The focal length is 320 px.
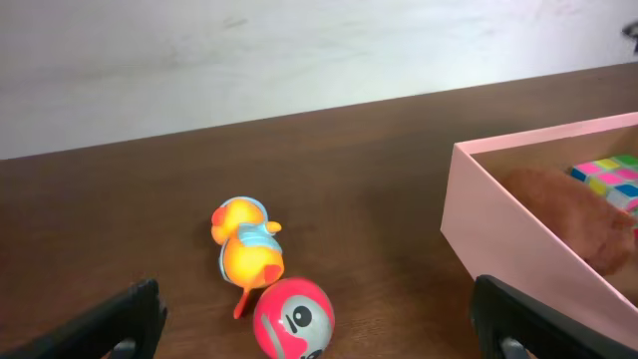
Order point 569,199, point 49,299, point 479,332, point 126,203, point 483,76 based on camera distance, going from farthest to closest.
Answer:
point 483,76
point 126,203
point 49,299
point 569,199
point 479,332

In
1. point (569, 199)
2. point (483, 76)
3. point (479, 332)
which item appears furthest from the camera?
point (483, 76)

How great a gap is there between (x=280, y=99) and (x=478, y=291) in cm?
56.2

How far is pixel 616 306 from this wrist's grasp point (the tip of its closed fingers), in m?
0.158

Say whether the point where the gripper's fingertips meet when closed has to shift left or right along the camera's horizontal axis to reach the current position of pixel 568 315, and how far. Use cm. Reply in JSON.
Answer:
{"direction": "right", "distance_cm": 14.3}

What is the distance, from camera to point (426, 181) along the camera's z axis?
1.317 ft

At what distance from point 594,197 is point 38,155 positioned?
2.669 ft

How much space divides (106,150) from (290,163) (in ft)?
1.177

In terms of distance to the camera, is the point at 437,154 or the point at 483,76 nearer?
the point at 437,154

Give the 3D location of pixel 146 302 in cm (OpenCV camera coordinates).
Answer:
(-4.7, 3.3, 8.7)

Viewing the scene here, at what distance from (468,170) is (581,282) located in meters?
0.112

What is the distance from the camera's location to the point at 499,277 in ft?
0.794

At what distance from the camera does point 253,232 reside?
287mm

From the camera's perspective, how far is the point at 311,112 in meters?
0.620

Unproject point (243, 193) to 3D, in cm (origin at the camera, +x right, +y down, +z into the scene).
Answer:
(-10.0, 1.8, 42.2)

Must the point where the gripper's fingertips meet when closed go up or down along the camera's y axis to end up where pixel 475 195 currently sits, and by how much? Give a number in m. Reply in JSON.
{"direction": "up", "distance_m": 0.021}

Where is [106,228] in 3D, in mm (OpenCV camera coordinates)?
(-261, 59, 390)

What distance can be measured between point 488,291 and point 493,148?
0.212 meters

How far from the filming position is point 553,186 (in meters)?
0.252

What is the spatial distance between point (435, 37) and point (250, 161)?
15.89 inches

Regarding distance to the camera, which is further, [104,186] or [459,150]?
[104,186]

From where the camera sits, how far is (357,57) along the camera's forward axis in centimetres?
58.9

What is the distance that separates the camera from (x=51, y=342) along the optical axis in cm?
6.0

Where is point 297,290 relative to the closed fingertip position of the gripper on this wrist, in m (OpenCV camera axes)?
(-0.015, 0.043, 0.130)

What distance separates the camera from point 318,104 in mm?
626

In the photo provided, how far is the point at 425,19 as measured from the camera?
22.42 inches
